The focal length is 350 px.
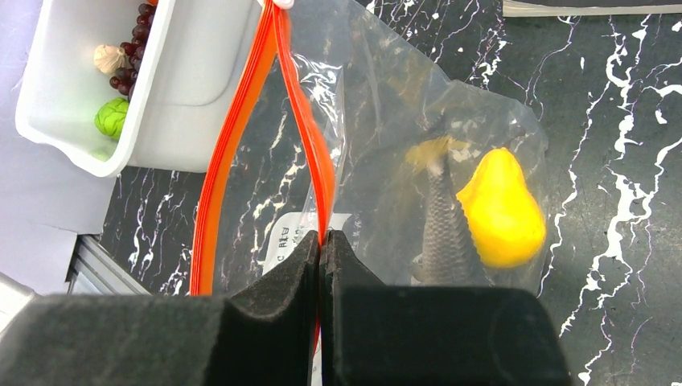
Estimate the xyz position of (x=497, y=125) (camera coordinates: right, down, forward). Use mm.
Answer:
(137, -63, 306)

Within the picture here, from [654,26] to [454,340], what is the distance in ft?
1.155

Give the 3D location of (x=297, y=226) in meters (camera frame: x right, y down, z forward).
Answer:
(-0.051, 0.035, 0.407)

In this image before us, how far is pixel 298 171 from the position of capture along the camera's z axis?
0.417 meters

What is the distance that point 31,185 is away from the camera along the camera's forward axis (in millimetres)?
578

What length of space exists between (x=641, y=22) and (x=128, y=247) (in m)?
0.706

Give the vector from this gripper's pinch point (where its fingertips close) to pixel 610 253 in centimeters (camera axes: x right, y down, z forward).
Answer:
(21.1, 2.6, 11.0)

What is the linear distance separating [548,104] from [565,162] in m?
0.051

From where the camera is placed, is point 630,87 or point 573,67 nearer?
point 630,87

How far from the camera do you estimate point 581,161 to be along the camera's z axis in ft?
0.902

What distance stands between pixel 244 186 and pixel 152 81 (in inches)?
6.40

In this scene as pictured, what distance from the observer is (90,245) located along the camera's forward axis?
653mm

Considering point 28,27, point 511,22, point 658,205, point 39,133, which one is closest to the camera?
point 658,205

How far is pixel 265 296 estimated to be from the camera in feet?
0.263

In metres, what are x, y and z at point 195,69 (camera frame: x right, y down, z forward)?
(-0.166, -0.145, 0.397)

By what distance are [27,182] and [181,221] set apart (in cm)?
29.4

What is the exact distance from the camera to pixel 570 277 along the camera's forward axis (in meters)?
0.270

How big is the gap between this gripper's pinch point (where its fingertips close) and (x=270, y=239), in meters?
0.290

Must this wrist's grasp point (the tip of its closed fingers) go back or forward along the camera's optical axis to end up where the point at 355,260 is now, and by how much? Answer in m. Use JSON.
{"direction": "back", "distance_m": 0.042}

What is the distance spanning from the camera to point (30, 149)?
56.1cm

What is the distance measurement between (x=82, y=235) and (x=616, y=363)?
81.6cm

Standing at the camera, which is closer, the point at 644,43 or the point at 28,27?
the point at 644,43

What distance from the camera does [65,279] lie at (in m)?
0.670

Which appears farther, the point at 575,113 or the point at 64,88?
the point at 64,88

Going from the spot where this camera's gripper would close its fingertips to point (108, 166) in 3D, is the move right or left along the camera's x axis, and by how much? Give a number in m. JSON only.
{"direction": "left", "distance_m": 0.234}

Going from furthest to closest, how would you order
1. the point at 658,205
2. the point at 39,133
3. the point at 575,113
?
the point at 39,133 → the point at 575,113 → the point at 658,205

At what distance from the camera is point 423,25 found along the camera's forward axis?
1.168ft
